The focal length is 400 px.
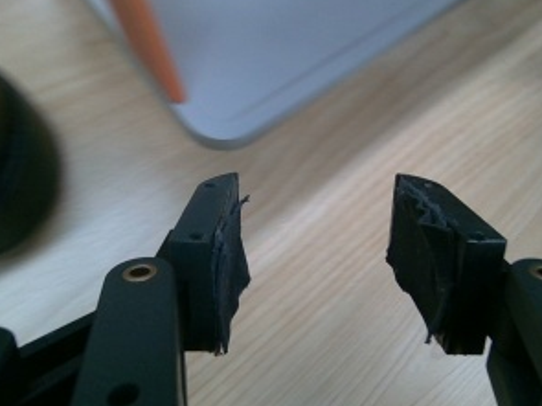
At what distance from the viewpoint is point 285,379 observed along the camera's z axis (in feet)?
0.57

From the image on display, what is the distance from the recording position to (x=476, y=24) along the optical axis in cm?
25.6

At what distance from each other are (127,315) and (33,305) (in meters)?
0.13

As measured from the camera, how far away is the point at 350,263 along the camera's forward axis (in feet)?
0.64

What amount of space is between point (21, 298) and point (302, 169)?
0.446 ft

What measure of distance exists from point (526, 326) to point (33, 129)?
7.00 inches

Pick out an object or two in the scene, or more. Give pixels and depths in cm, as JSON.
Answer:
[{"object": "orange post", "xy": [144, 39], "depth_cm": 16.4}]

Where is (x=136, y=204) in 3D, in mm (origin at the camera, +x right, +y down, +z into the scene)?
(-61, 1, 182)

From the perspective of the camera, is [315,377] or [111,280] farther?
[315,377]

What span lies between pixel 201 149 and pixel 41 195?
0.07 meters

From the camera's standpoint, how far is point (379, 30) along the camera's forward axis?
0.23m

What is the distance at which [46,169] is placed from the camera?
0.17m

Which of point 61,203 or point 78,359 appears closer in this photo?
point 78,359

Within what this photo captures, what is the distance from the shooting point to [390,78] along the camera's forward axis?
9.05 inches

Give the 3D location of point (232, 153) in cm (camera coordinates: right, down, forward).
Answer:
(-1.9, -2.5, 19.8)

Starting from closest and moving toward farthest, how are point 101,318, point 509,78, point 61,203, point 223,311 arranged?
point 101,318, point 223,311, point 61,203, point 509,78

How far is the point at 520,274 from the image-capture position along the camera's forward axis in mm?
68

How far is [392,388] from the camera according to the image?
182 mm
